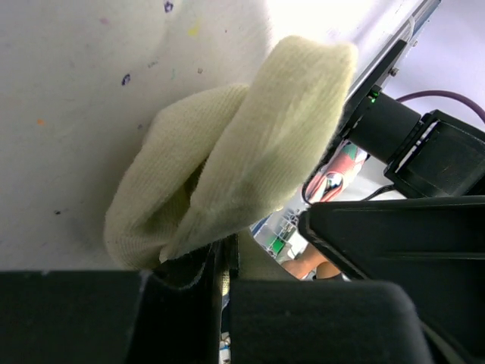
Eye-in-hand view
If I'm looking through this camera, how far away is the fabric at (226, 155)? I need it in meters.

0.059 m

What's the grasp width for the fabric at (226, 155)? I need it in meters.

0.031 m

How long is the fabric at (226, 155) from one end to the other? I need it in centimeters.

6.1 cm

